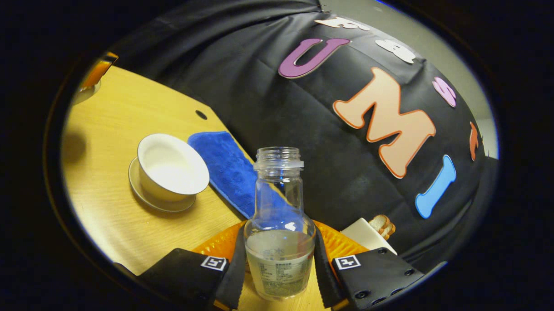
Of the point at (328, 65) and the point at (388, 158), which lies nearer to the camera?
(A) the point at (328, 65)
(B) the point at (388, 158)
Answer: B
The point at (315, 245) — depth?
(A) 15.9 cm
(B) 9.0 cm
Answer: B
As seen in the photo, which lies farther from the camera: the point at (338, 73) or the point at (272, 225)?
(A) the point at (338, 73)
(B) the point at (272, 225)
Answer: A
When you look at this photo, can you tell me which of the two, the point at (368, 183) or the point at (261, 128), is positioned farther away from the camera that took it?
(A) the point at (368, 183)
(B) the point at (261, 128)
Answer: B
